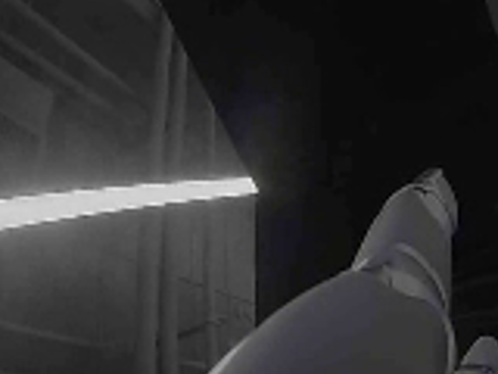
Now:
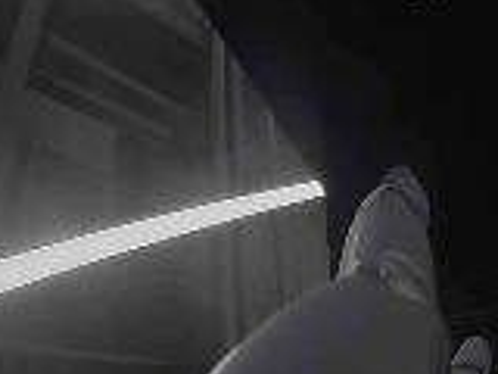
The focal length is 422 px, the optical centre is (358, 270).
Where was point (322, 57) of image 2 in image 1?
[265, 56]
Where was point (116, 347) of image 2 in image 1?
[34, 318]
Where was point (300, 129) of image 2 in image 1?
[238, 123]
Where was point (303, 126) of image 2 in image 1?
[240, 120]
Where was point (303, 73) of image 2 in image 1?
[245, 68]
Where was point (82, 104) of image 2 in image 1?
[23, 62]
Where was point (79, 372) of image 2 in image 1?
out of view
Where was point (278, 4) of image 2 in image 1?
out of view
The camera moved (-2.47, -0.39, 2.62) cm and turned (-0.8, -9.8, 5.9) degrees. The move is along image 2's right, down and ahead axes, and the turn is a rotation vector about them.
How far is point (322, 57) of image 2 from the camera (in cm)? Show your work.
In image 1: (265, 56)
Lens distortion: too large to triangulate
Depth by eye ~ 156.8 cm
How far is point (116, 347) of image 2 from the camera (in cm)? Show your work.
In image 1: (34, 318)
Lens distortion: too large to triangulate
Depth by eye ~ 220.1 cm
